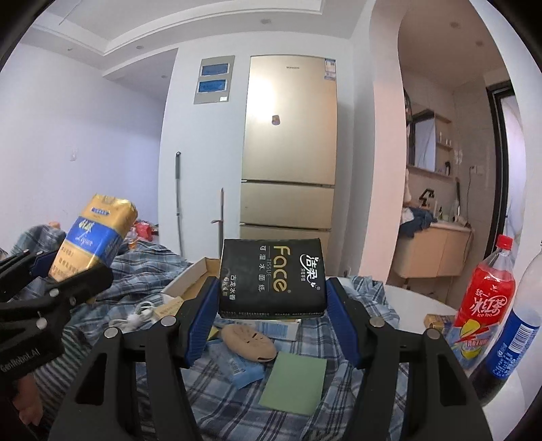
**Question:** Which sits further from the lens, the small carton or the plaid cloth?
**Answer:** the small carton

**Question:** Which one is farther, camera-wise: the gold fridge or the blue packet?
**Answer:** the gold fridge

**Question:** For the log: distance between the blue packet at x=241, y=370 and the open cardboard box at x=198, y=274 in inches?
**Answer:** approximately 11 inches

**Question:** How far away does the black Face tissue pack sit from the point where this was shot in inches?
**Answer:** approximately 5 inches

